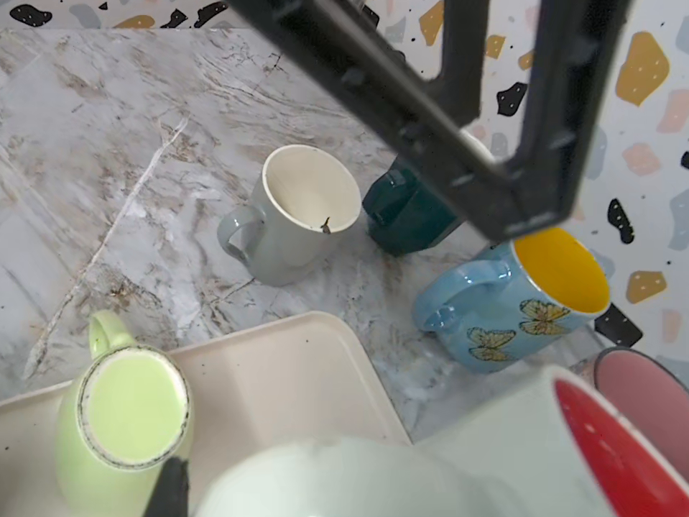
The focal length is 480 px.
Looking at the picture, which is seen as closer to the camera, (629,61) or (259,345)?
(259,345)

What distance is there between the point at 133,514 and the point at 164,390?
0.087 metres

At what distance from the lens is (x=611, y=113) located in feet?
1.873

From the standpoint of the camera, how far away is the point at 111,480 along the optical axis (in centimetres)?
22.2

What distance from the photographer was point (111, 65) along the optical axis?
48.2 cm

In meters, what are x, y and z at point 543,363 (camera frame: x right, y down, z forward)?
(0.177, 0.090, 0.541)

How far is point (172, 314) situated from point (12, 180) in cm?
18.1

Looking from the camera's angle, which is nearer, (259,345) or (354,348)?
(259,345)

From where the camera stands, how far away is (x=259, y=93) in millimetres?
569

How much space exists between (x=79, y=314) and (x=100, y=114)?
0.693 feet

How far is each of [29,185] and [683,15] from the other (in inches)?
23.70

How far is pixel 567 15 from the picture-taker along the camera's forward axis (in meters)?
0.079

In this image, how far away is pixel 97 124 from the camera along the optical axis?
434 millimetres

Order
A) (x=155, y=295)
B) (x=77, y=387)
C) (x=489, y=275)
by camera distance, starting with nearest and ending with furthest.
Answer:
(x=77, y=387) < (x=155, y=295) < (x=489, y=275)

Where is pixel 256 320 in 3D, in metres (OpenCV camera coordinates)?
(-0.077, 0.049, 0.413)

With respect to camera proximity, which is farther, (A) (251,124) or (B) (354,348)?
(A) (251,124)

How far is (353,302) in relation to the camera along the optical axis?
0.471 metres

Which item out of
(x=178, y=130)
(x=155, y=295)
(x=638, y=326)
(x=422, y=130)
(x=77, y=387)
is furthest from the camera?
(x=638, y=326)

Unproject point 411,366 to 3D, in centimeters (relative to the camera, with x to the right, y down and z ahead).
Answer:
(5.1, 8.6, 46.6)

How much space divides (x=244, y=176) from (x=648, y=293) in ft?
1.377

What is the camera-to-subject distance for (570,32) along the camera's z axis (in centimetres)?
8.1

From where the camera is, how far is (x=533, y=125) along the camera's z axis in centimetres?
9.2
